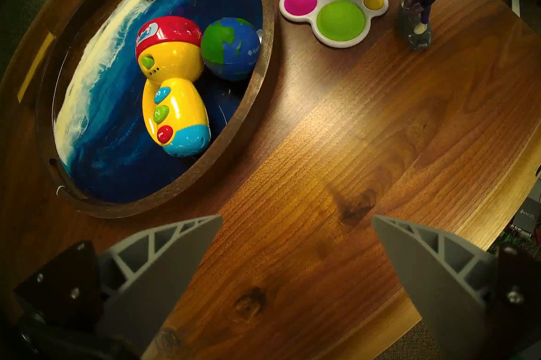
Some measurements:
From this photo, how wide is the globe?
Roughly 5.8 centimetres
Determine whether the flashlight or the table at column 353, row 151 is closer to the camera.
The flashlight
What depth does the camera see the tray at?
Roughly 24.1 centimetres
